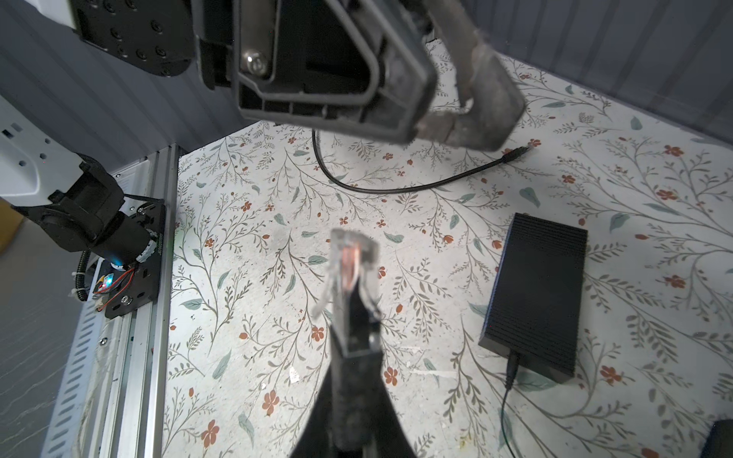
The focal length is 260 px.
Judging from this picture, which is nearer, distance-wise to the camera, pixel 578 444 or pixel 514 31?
pixel 578 444

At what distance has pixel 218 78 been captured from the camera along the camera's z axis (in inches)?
4.25

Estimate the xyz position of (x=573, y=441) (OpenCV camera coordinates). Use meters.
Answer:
(0.169, 0.157, 0.197)

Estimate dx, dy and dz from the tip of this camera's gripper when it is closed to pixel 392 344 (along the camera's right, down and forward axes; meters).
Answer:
(0.041, 0.066, 0.169)

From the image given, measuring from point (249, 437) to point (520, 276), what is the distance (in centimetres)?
29.7

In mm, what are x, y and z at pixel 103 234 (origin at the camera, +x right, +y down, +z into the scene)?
(-340, 14, 350)

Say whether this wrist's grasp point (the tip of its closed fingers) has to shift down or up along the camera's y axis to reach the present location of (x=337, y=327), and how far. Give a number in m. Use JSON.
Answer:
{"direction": "up", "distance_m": 0.029}

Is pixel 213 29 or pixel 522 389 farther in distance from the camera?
pixel 522 389

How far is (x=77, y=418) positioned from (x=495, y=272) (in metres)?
0.492

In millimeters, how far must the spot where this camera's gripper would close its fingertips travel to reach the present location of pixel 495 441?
197

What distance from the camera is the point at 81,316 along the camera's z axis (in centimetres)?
37.4

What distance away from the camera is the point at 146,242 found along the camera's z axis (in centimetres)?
40.1

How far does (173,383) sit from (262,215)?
0.743 feet

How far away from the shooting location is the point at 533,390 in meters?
0.219

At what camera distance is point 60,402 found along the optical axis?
305 mm

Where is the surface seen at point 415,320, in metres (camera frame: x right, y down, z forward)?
(0.065, 0.097, 0.272)

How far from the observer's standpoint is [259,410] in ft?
0.836

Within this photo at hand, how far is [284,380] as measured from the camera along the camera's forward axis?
26.5 cm

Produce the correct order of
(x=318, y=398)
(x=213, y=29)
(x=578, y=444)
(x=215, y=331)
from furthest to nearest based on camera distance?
(x=215, y=331) → (x=578, y=444) → (x=213, y=29) → (x=318, y=398)

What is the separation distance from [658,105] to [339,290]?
0.580m

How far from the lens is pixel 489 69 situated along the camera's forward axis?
7.5 cm

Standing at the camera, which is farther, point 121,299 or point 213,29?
point 121,299

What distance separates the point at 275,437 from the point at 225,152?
493mm

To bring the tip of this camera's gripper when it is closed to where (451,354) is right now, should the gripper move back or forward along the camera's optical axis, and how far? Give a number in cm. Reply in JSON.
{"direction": "forward", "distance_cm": 15.2}

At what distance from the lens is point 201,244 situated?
1.330 feet

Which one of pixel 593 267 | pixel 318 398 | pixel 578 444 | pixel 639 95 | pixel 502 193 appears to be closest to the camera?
pixel 318 398

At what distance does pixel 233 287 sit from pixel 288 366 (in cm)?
13.3
